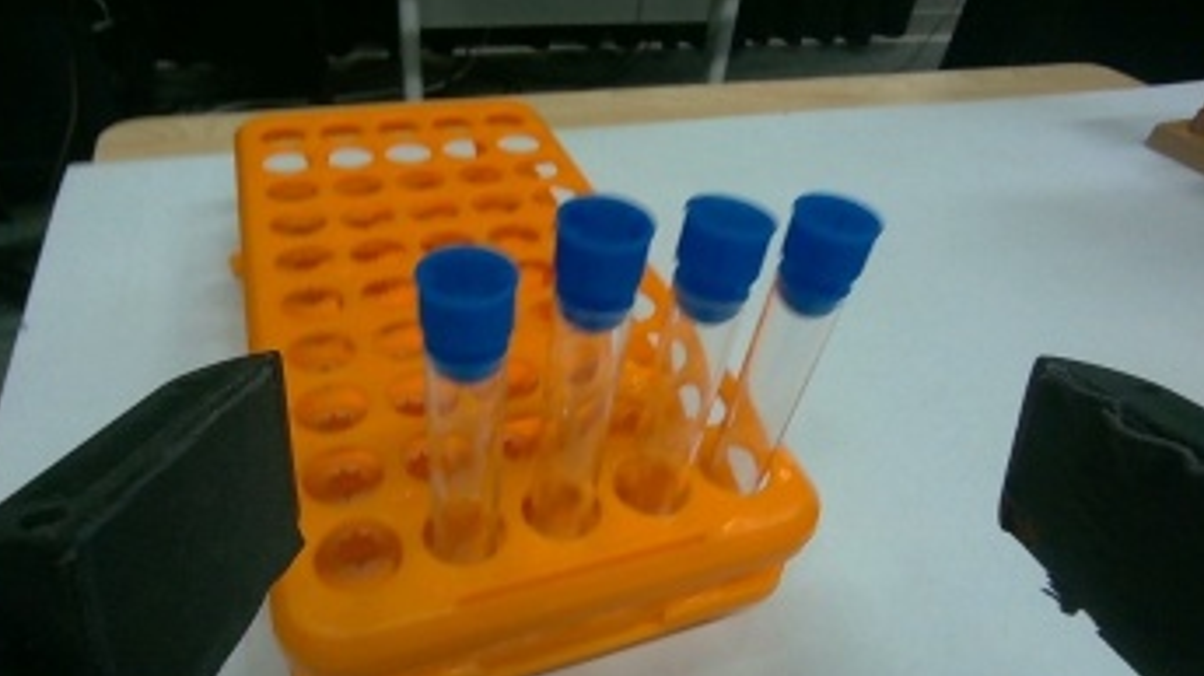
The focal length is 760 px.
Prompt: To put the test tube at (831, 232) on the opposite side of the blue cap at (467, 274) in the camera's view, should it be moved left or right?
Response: left

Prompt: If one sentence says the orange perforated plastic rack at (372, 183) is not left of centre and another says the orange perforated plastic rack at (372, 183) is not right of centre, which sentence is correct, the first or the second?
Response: the second

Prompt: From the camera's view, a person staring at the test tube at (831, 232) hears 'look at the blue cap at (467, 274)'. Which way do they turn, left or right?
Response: left

